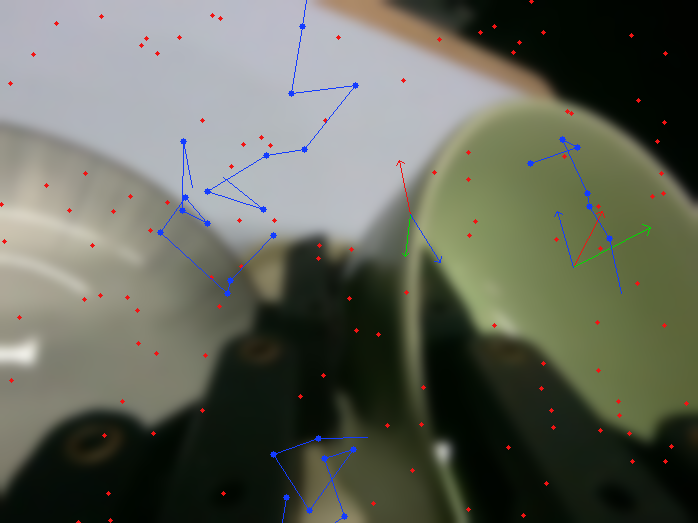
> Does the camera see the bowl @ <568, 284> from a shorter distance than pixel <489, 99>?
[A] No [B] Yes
[B] Yes
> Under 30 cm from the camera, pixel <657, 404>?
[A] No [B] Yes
[B] Yes
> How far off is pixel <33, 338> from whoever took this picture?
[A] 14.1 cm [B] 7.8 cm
[A] 14.1 cm
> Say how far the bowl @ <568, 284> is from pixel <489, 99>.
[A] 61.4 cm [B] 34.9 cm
[B] 34.9 cm
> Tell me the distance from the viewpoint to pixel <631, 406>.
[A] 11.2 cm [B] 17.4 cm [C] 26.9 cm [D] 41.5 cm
[B] 17.4 cm
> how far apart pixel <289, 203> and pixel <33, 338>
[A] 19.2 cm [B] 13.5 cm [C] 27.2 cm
[B] 13.5 cm
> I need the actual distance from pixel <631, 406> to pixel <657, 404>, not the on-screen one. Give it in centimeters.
0.8 cm
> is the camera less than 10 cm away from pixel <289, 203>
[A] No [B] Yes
[A] No
